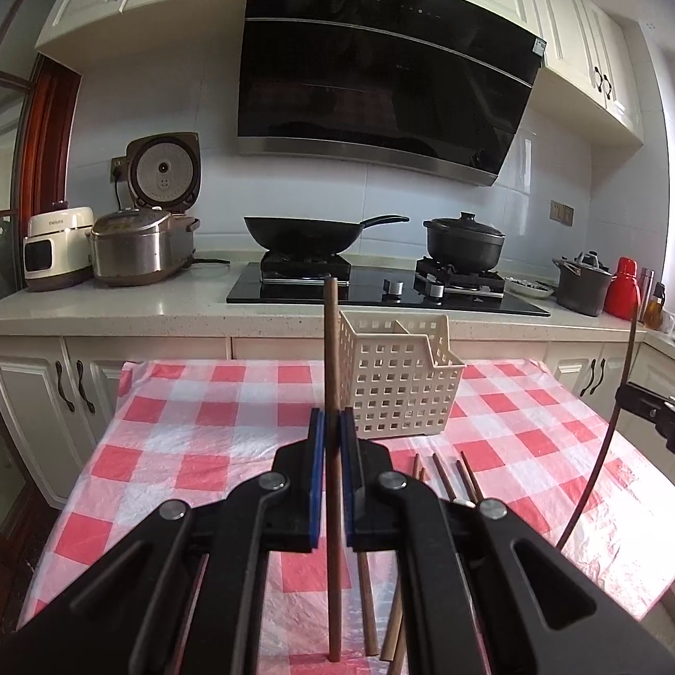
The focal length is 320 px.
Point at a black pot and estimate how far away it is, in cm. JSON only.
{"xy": [465, 244], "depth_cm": 77.1}
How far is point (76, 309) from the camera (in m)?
0.517
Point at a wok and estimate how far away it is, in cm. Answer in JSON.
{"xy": [297, 237], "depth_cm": 69.7}
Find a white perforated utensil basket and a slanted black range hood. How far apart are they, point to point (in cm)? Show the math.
White perforated utensil basket: pixel (399, 367), depth ≈ 35.5 cm
Slanted black range hood: pixel (422, 81), depth ≈ 69.6 cm
Gap across the image ≈ 80.9 cm
Depth gap = 69.6 − 35.5 = 34.1 cm
Total distance = √(gap across the image² + depth gap²) = √(80.9² + 34.1²) = 87.8 cm
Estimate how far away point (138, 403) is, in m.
0.412
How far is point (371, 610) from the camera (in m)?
0.185
